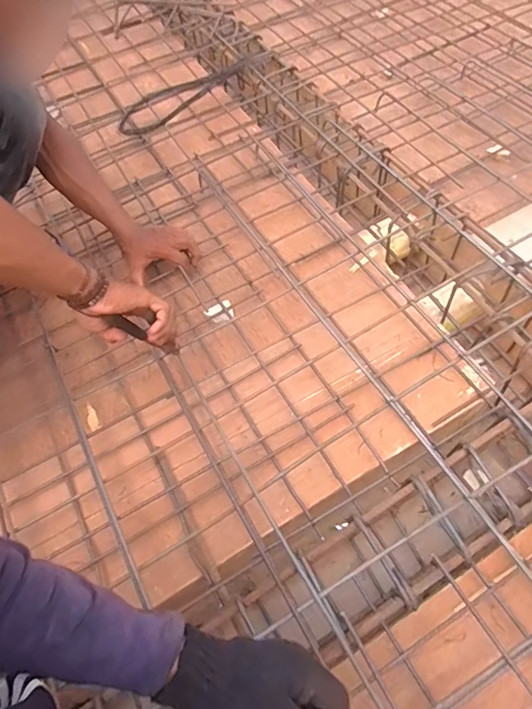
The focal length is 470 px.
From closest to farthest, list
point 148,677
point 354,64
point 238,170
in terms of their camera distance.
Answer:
point 148,677 < point 238,170 < point 354,64

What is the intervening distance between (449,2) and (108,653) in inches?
78.50

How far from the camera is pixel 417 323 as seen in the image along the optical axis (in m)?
0.886

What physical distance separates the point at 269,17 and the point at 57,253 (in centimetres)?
150.9

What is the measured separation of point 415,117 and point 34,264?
1103 mm

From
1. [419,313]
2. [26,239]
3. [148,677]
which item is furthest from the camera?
[419,313]

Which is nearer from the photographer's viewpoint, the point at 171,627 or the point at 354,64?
the point at 171,627

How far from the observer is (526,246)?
98.7cm

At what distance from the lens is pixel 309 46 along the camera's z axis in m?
1.494

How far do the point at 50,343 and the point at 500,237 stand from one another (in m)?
0.947

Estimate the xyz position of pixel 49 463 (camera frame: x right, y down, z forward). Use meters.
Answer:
(-0.362, 0.182, 0.788)

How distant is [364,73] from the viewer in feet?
4.518

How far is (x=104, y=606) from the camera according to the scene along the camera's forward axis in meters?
0.349

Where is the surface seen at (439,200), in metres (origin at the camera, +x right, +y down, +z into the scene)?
(0.362, -0.322, 0.987)

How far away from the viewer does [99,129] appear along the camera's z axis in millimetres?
1256

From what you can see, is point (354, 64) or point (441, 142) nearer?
point (441, 142)

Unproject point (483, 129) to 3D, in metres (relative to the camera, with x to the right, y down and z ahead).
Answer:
(0.564, -0.584, 1.223)

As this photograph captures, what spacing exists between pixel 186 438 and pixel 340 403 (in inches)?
10.29

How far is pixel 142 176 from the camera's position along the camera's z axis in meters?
1.171

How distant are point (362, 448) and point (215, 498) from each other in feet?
0.820

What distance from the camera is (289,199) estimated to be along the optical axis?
108.1 centimetres

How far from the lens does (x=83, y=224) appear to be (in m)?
1.077

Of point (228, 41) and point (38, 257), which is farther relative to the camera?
point (228, 41)
